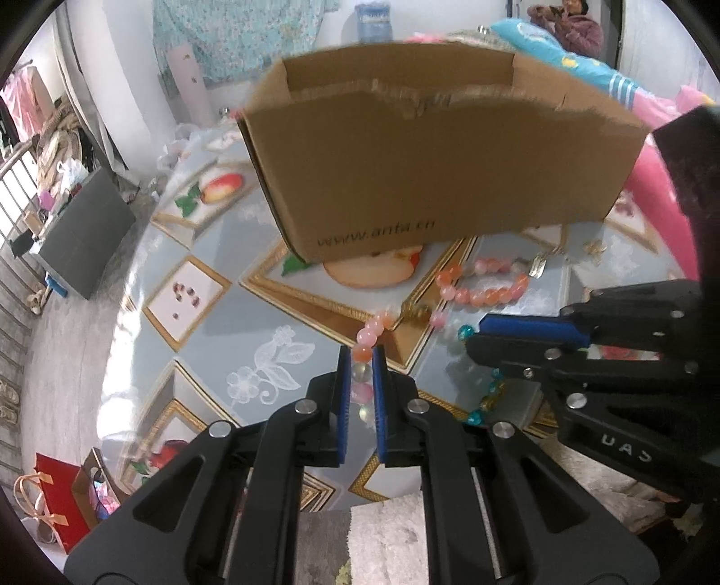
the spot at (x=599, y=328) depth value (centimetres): 9
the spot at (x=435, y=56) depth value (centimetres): 25
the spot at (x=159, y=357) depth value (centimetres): 16
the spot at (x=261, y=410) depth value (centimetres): 14
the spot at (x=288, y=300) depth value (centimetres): 18
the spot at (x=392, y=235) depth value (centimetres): 18
